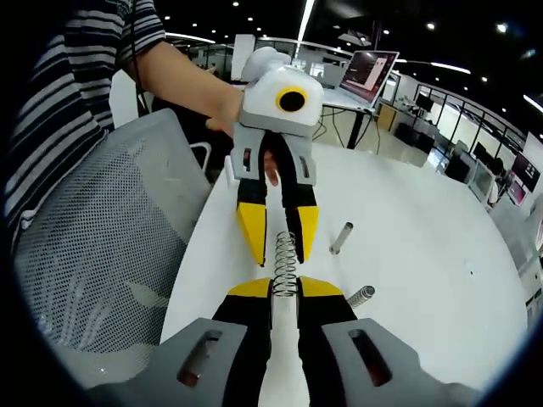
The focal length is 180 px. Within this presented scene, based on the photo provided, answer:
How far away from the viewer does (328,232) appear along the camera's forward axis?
0.28 m

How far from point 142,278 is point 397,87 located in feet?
20.79

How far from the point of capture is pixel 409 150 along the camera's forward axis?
132.40 inches

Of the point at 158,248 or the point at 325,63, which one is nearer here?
the point at 158,248

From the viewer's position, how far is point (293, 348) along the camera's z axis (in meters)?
0.14

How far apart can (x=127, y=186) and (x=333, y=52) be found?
5793 millimetres

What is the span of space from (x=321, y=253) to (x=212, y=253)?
15.3cm

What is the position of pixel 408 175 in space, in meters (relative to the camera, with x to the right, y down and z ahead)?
(0.453, -0.090, 0.505)

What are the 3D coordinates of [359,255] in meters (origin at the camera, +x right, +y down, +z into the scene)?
(0.124, 0.085, 0.249)

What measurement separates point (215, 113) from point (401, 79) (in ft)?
20.44

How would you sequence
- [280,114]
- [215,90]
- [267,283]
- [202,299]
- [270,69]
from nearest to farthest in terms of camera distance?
[267,283] < [270,69] < [280,114] < [202,299] < [215,90]

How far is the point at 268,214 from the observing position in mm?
295

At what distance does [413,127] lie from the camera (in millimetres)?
3465

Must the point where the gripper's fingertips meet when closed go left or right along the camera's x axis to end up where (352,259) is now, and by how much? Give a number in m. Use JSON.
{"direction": "right", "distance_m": 0.106}

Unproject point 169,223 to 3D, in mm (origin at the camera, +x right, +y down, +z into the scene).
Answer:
(-162, 33, 230)

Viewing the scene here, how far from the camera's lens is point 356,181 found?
1.349 ft

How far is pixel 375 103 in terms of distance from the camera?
0.47 m

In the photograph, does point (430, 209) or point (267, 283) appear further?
point (430, 209)

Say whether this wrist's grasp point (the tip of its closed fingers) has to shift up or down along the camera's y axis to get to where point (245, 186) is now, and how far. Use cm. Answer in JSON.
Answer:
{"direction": "up", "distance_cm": 7.4}

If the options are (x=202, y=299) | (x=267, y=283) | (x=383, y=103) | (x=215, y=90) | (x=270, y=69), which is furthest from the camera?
(x=383, y=103)

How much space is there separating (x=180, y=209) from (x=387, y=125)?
5220mm

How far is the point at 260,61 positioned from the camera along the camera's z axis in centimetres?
13.0

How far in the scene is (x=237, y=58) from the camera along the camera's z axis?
3794 mm

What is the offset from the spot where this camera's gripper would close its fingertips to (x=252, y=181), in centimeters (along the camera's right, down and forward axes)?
(-2.6, -7.8, 2.2)

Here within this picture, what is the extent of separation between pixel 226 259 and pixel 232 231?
0.166ft

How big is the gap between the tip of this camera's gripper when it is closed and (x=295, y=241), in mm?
37

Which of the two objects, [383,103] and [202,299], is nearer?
[202,299]
